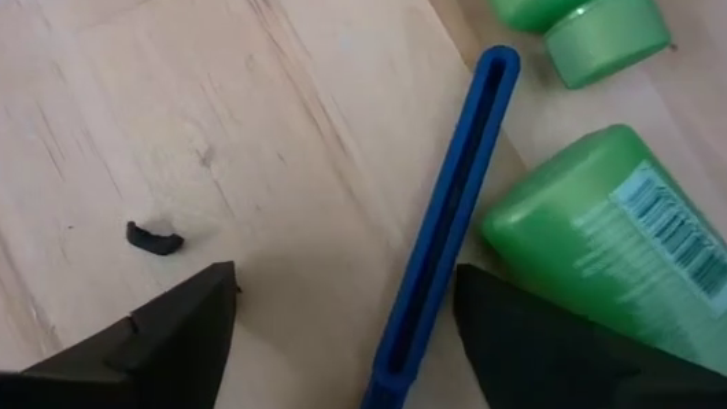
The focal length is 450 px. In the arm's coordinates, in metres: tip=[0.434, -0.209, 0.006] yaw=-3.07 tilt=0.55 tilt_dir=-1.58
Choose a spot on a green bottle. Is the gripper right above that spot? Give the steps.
Green bottle: pixel (509, 217)
Where the gripper would land: (346, 291)
Error right in the picture ≈ 0.026 m
Error up in the picture ≈ 0.012 m
Picture right, in the arm's axes = (cos(yaw), sin(yaw)) = (cos(-3.07), sin(-3.07)) = (-0.997, -0.072)
Picture up, in the arm's axes = (-sin(yaw), cos(yaw)) = (0.072, -0.997)
Move = error right · picture right + error up · picture up = 0.026 · (-0.997, -0.072) + 0.012 · (0.072, -0.997) = (-0.025, -0.014) m
Goal = tip + move = (0.434, -0.209) + (-0.025, -0.014) = (0.409, -0.223) m
Length of the move = √((-0.025)² + (-0.014)²) = 0.029 m
Lined up (within 0.02 m)? 0.029 ≥ 0.02, so no
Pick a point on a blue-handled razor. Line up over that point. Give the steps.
Blue-handled razor: pixel (441, 250)
Where the gripper would land: (346, 291)
Error right in the picture ≈ 0.015 m
Error up in the picture ≈ 0.007 m
Picture right, in the arm's axes = (cos(yaw), sin(yaw)) = (cos(-3.07), sin(-3.07)) = (-0.997, -0.072)
Picture up, in the arm's axes = (-sin(yaw), cos(yaw)) = (0.072, -0.997)
Move = error right · picture right + error up · picture up = 0.015 · (-0.997, -0.072) + 0.007 · (0.072, -0.997) = (-0.014, -0.008) m
Goal = tip + move = (0.434, -0.209) + (-0.014, -0.008) = (0.420, -0.217) m
Length of the move = √((-0.014)² + (-0.008)²) = 0.016 m
Lined up to begin with (within 0.02 m)? 0.016 < 0.02, so yes
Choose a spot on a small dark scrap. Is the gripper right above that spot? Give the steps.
Small dark scrap: pixel (151, 238)
Where the gripper would land: (346, 291)
Error right in the picture ≈ -0.042 m
Error up in the picture ≈ 0.010 m
Picture right, in the arm's axes = (cos(yaw), sin(yaw)) = (cos(-3.07), sin(-3.07)) = (-0.997, -0.072)
Picture up, in the arm's axes = (-sin(yaw), cos(yaw)) = (0.072, -0.997)
Move = error right · picture right + error up · picture up = -0.042 · (-0.997, -0.072) + 0.010 · (0.072, -0.997) = (0.043, -0.007) m
Goal = tip + move = (0.434, -0.209) + (0.043, -0.007) = (0.477, -0.216) m
Length of the move = √(0.043² + (-0.007)²) = 0.044 m
Lined up (within 0.02 m)? 0.044 ≥ 0.02, so no
